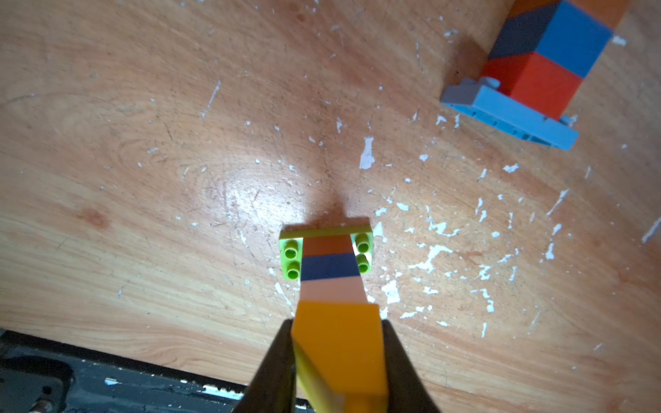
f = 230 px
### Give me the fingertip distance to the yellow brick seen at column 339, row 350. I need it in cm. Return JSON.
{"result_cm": 2.3}

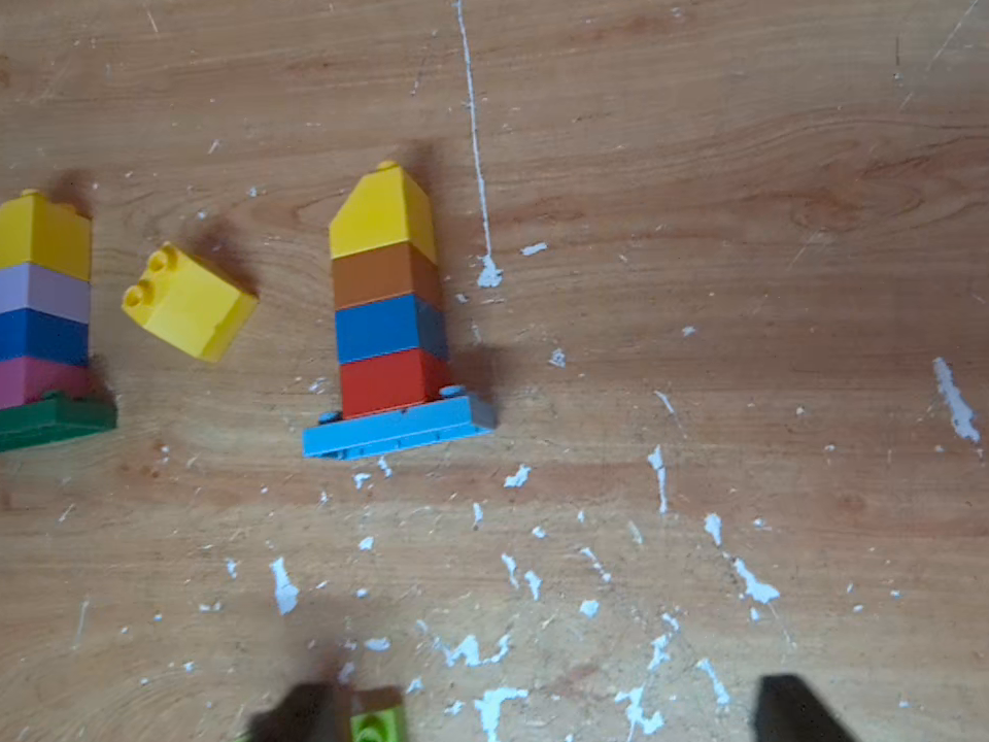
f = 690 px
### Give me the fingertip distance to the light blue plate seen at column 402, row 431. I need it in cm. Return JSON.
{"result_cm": 16.0}

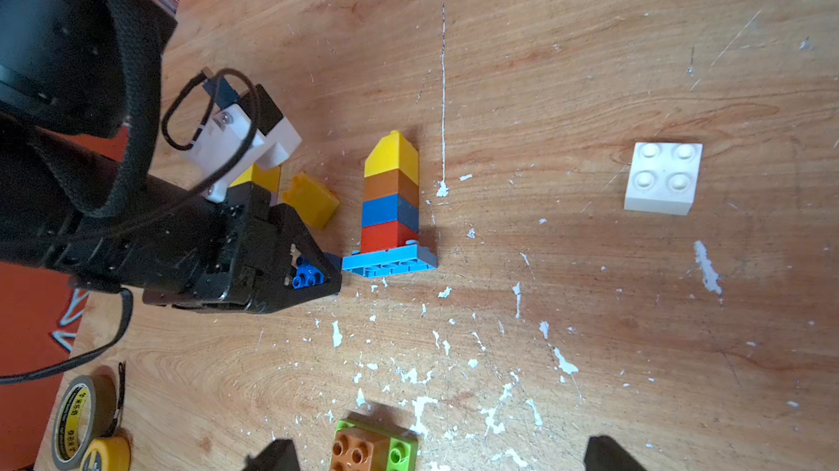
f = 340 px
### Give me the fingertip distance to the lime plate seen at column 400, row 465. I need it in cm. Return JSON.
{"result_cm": 15.1}

